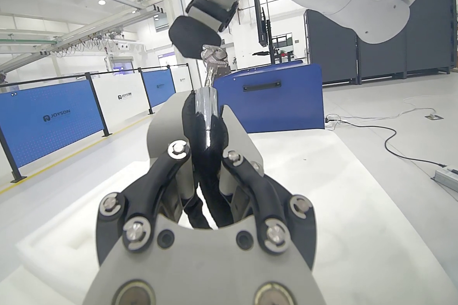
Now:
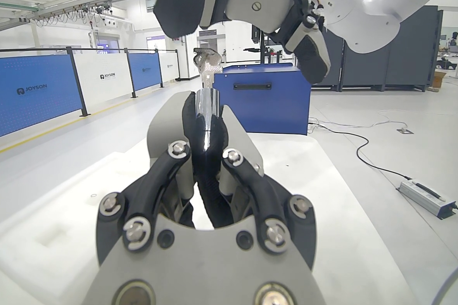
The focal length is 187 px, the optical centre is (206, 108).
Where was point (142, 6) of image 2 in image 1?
[151, 26]
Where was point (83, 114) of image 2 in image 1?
[105, 134]
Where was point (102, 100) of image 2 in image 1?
[122, 119]
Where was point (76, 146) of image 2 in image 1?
[100, 165]
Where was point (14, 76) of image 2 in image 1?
[39, 105]
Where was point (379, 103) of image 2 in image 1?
[402, 91]
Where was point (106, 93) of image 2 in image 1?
[125, 113]
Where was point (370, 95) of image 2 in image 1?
[392, 85]
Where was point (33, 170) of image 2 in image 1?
[62, 191]
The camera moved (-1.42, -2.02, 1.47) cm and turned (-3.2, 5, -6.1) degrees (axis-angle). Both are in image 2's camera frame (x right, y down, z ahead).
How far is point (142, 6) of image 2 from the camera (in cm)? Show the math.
In image 1: (151, 26)
Lens distortion: small
Without the rotation = (151, 26) rotated by (3.2, -5, 6.1) degrees = (141, 4)
Disparity in y = 4 - 6 = -2 px, too small to triangulate
Estimated depth: about 619.5 cm
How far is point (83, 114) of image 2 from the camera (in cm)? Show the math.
In image 1: (105, 134)
Lens distortion: small
Without the rotation = (105, 134) rotated by (3.2, -5, 6.1) degrees = (82, 112)
Disparity in y = 112 - 114 = -2 px, too small to triangulate
Estimated depth: about 326.7 cm
